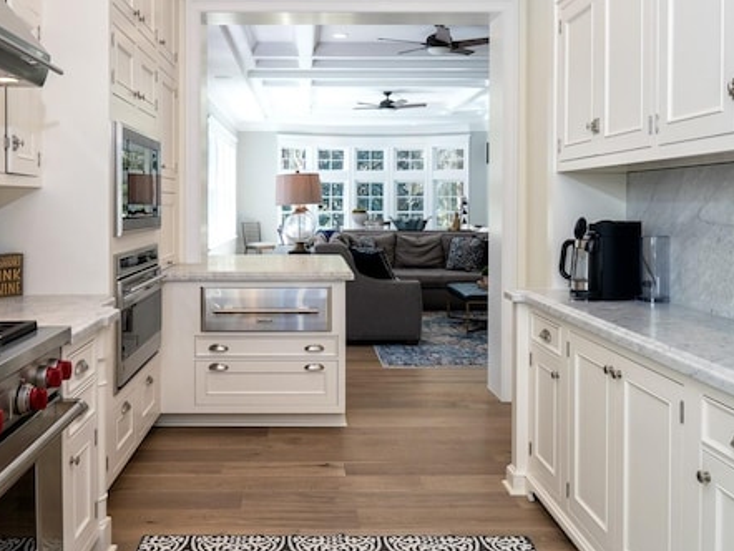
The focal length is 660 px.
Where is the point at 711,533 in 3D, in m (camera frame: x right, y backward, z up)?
(0.79, -1.62, -0.59)

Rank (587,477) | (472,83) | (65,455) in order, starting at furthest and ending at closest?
(472,83), (587,477), (65,455)

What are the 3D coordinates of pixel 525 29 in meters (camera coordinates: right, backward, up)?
(0.99, -4.14, 1.54)

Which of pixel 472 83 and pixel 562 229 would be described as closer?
pixel 562 229

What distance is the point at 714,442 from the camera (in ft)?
5.26

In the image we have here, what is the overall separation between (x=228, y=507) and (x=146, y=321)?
980mm

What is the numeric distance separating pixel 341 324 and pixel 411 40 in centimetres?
411

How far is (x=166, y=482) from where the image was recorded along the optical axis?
304 cm

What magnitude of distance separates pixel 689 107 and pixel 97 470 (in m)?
2.24

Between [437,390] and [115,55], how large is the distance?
2.99 metres

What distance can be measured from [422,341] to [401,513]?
3455 mm

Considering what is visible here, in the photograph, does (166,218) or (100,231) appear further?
(166,218)

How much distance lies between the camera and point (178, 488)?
9.77ft

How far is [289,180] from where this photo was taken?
535 centimetres

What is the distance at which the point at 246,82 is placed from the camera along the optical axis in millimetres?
8098

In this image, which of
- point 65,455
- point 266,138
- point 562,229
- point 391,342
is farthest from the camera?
point 266,138

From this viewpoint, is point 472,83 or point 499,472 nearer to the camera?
point 499,472

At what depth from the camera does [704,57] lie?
1.88m

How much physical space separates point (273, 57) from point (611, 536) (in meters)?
6.19

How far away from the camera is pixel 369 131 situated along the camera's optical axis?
39.4 ft

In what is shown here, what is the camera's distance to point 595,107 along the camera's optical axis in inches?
100

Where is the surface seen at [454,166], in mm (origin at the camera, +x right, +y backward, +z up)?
(1565, -12060, 1981)

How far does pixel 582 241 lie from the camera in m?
2.69
